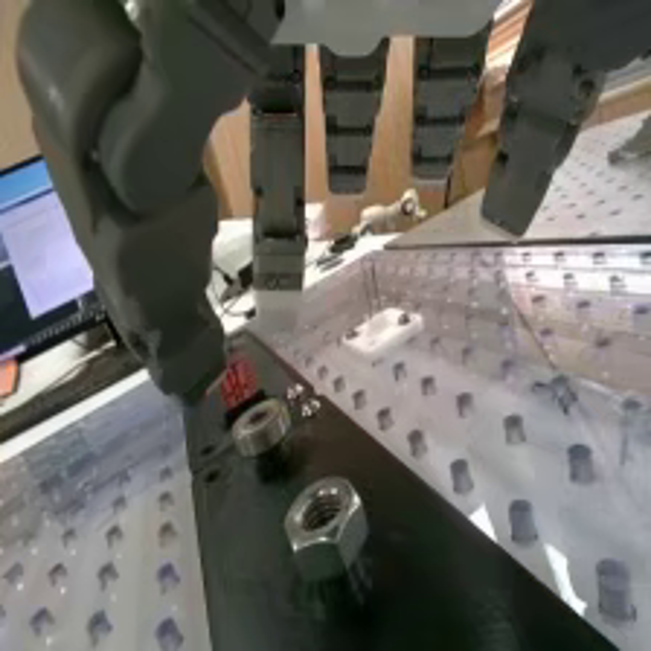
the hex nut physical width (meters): 0.019
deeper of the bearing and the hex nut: bearing
